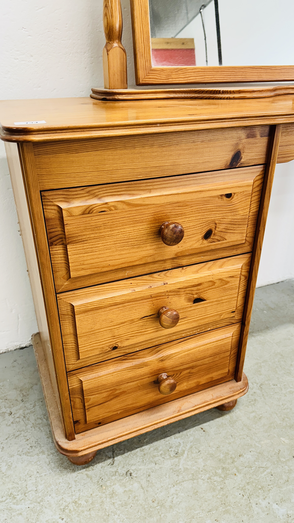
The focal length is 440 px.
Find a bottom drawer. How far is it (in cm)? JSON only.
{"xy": [144, 372], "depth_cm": 81.7}
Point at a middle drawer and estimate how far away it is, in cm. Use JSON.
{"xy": [140, 306], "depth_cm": 74.7}
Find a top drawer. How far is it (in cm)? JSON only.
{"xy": [139, 219], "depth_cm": 67.8}
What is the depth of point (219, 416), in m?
0.966
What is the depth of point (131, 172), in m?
0.649
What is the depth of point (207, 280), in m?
0.789
